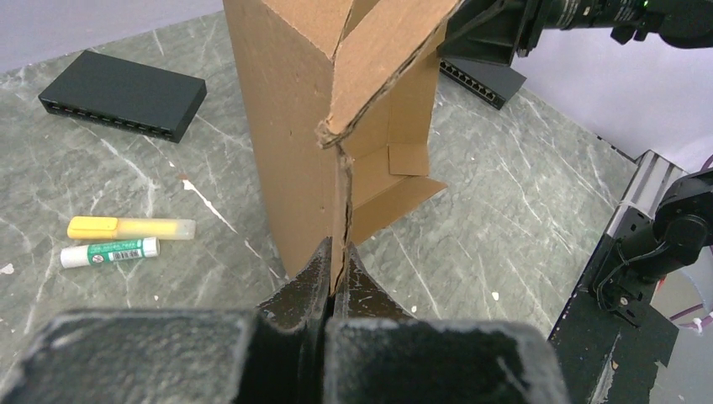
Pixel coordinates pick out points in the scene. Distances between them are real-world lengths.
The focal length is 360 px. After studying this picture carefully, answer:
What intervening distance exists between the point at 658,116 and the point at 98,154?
2.860 ft

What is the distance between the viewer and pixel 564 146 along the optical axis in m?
0.622

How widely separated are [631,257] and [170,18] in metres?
0.763

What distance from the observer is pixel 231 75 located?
0.546 meters

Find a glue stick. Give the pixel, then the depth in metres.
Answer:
[109, 252], 0.345 metres

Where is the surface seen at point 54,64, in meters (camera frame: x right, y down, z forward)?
(-0.407, -0.189, 0.484)

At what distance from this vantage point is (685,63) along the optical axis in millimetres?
574

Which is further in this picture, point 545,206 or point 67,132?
point 545,206

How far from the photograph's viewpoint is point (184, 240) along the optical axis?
0.386 meters

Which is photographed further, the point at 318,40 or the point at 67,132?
the point at 67,132

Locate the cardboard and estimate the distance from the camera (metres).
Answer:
(294,126), 0.180 metres

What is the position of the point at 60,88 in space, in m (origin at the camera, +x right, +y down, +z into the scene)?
(-0.355, -0.139, 0.432)

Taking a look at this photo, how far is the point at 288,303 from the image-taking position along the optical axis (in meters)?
0.083

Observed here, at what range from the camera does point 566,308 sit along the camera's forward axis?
1.452 ft

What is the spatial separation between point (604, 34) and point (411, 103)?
419mm

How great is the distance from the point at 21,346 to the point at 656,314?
0.685 metres

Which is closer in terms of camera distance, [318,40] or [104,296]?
[318,40]

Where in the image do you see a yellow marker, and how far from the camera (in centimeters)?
(129, 228), 36.7 centimeters

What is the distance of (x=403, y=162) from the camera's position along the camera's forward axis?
19.76 inches

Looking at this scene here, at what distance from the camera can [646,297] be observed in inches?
18.25
